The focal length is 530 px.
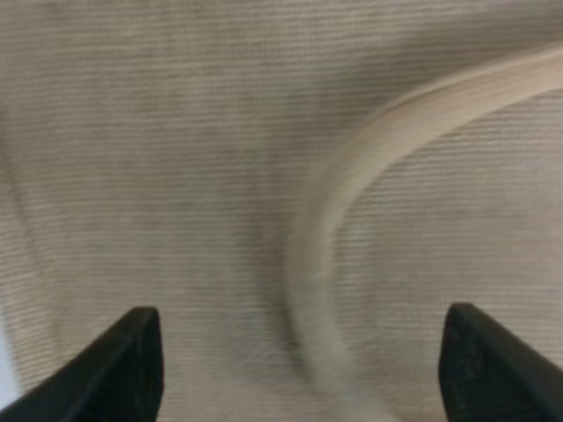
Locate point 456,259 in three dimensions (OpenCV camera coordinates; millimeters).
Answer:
(57, 17, 177)

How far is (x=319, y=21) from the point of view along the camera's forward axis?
0.535 ft

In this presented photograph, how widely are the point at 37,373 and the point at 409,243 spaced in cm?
13.9

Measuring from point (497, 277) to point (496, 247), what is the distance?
0.010m

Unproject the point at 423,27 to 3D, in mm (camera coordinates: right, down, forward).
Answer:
(43, -54, 162)

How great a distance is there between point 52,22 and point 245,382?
13.5 cm

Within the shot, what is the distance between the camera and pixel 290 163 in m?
0.173

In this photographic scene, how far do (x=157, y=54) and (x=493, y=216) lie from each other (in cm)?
11.8

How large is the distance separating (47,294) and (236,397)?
75 mm

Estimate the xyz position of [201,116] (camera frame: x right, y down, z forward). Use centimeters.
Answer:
(-2.6, -2.9, 17.1)

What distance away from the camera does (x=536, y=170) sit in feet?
0.556

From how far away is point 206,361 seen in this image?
7.45 inches

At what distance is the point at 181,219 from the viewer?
0.585 feet

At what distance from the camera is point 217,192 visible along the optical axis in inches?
6.92

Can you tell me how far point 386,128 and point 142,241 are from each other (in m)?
0.088

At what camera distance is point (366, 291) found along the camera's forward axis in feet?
0.591

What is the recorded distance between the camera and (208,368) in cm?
19.0

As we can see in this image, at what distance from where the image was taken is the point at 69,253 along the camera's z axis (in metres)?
0.183
